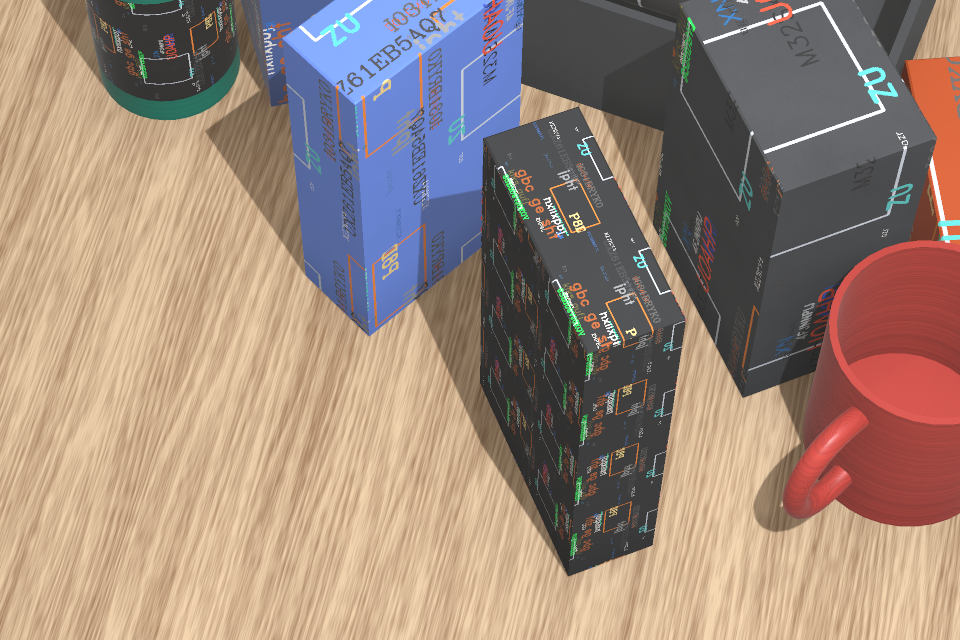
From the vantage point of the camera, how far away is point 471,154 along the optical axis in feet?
3.550

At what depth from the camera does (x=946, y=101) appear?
1128 mm

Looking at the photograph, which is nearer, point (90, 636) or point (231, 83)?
point (90, 636)

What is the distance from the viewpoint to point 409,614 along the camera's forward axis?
107.0 centimetres

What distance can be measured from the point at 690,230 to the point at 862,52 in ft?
0.431

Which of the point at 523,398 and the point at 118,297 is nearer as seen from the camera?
the point at 523,398

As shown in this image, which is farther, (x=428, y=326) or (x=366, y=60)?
(x=428, y=326)

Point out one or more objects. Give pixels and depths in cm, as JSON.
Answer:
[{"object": "box", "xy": [782, 171], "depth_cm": 98.2}]

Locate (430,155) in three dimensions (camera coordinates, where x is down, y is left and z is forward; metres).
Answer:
(-0.065, 0.019, 1.055)

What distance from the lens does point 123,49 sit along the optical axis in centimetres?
114.4

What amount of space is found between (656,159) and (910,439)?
0.688 ft

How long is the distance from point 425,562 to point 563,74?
23.4cm

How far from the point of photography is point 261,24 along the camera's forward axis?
44.81 inches

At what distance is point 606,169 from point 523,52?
0.766 feet

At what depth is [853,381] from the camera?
1.021 m

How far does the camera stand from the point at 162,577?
1.077 meters

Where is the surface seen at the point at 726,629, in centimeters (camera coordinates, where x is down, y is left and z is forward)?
(12.3, -9.8, 106.8)

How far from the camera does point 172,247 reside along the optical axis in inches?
45.41
